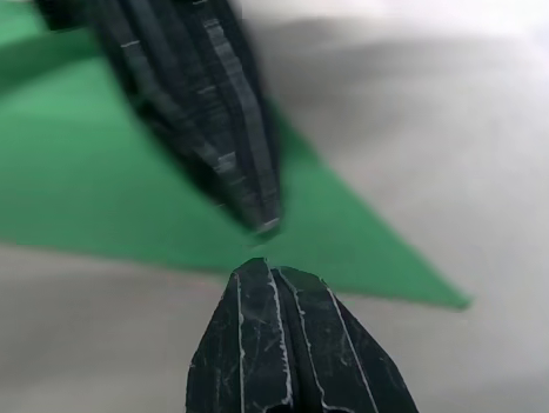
Estimate the distance from the camera to point x=332, y=302.
7.7 cm
How much distance lies between point x=319, y=333 and point x=149, y=127, point to point?
6.6 cm
If I'm looking through this camera, how far away is point x=189, y=399?
6.3 cm
How far is point x=189, y=20 from where the picture was taken?
10.2 cm
Which has the larger distance to the camera, point x=282, y=359 or point x=149, y=127?
point x=149, y=127
Estimate the extra distance from the camera to point x=242, y=60 compared with point x=319, y=333.
3.7 cm
